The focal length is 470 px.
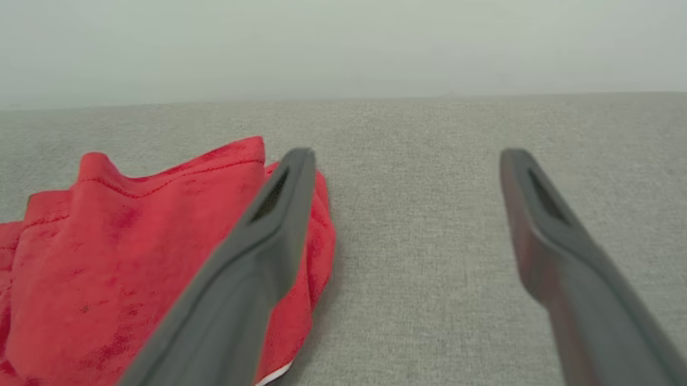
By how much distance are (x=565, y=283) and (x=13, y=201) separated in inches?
17.44

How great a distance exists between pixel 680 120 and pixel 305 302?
1.190ft

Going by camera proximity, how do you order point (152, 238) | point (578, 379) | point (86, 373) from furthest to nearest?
point (152, 238), point (86, 373), point (578, 379)

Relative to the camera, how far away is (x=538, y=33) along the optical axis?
21.95 inches

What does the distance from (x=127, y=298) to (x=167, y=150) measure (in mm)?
248

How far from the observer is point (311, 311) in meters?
0.257

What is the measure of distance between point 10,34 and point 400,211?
709 millimetres

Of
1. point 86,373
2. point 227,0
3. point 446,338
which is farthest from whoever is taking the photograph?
point 227,0

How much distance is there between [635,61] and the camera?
55.5cm

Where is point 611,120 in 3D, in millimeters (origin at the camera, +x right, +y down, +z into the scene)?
(241, -64, 387)

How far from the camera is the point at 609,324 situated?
0.221 ft

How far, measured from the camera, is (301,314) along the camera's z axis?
0.249m

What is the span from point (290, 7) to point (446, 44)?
212 millimetres

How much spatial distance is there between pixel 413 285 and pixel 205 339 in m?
0.220

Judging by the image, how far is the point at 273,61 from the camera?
65.6 cm

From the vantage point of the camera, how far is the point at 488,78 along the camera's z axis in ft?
2.006

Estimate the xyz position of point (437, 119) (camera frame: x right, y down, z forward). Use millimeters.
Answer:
(87, -69, 421)

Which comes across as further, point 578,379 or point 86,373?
point 86,373

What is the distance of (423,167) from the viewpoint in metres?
0.361

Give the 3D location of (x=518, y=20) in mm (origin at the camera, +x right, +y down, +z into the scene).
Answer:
(222, -221, 552)

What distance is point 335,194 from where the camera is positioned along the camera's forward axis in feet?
1.144

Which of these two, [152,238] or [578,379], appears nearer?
[578,379]

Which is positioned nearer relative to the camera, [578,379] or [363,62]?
[578,379]
